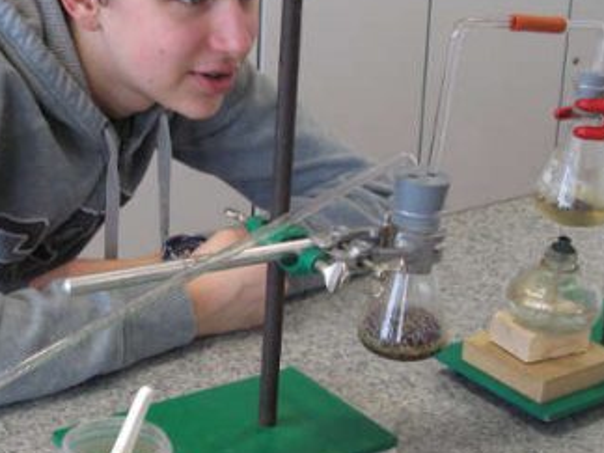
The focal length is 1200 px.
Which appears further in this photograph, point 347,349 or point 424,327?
point 347,349

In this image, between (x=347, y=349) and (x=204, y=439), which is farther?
(x=347, y=349)

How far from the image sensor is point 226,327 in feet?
3.60

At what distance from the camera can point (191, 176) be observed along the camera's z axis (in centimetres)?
254

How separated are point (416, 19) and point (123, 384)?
6.55ft

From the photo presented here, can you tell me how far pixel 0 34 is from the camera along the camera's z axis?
112cm

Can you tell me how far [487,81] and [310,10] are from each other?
66 cm

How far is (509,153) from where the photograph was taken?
326 centimetres

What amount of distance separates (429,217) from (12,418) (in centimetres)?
37

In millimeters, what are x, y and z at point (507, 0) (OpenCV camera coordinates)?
(506, -558, 3043)

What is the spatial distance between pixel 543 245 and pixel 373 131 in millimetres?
1571

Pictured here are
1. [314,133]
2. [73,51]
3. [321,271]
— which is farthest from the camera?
[314,133]

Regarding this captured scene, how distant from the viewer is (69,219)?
1290 millimetres

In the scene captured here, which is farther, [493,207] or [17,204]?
[493,207]

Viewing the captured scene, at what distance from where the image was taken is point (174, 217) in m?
2.55

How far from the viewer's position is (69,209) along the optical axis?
1265mm

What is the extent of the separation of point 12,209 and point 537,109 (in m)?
2.27

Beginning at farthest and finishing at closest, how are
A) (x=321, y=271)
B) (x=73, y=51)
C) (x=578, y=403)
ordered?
(x=73, y=51) → (x=578, y=403) → (x=321, y=271)

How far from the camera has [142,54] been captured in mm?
1121

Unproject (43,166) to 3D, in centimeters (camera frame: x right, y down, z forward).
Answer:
(-26, -6, 118)

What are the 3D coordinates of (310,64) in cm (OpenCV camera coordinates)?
(2, -36, 271)

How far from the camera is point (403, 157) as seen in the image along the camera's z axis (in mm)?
925

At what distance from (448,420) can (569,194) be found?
0.22 metres
